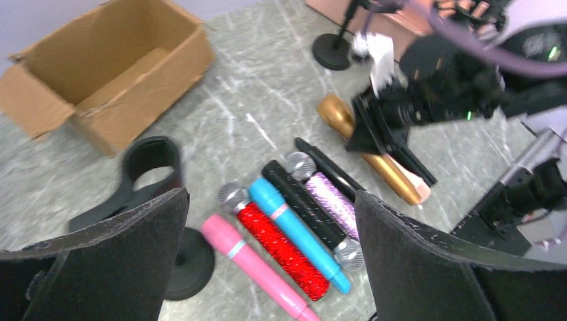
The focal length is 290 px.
find the forward offset of the gold microphone seen at x=339, y=115 from the fingertips along the gripper's axis
No need to be exact.
Answer: ~319mm
What lateral correction lines the TCP up with the glossy black microphone seen at x=343, y=182? No need to be exact.
Answer: 116mm to the right
Estimate the straight-line distance from the gripper tips to the purple glitter microphone seen at x=335, y=203. No need to be exact.
Answer: ~375mm
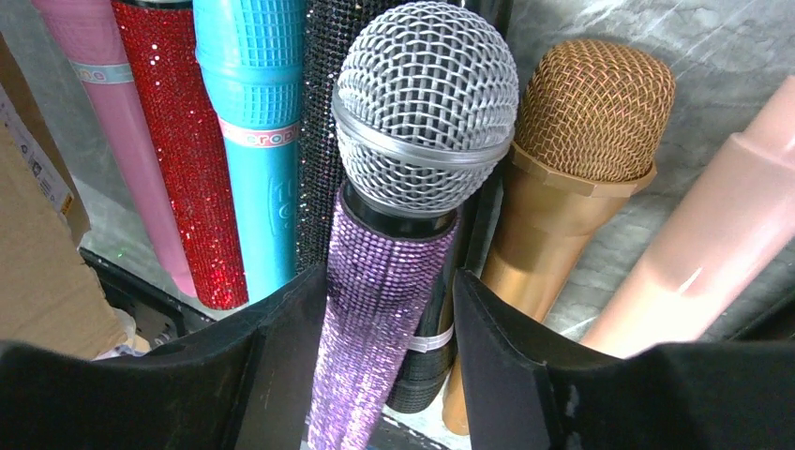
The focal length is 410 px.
find the forward offset of the gold microphone seen at x=594, y=107 from the fingertips along the gripper's axis
No need to be exact.
Answer: ~19mm
What lateral correction lines the TCP up with the purple glitter microphone seen at x=426, y=91? No need to be exact.
Answer: 11mm to the right
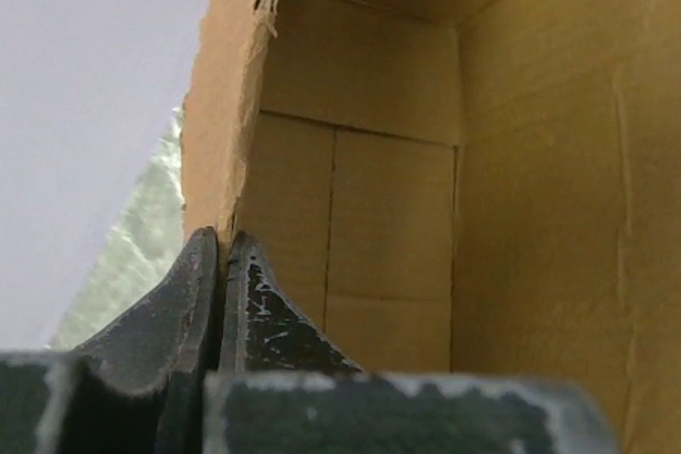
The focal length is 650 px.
find the forward offset of the cardboard box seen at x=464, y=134 from the fingertips along the gripper's axis
No need to be exact.
Answer: ~126mm
What lateral correction lines the TCP up with the cardboard box? No need to be exact.
Answer: 102mm to the right
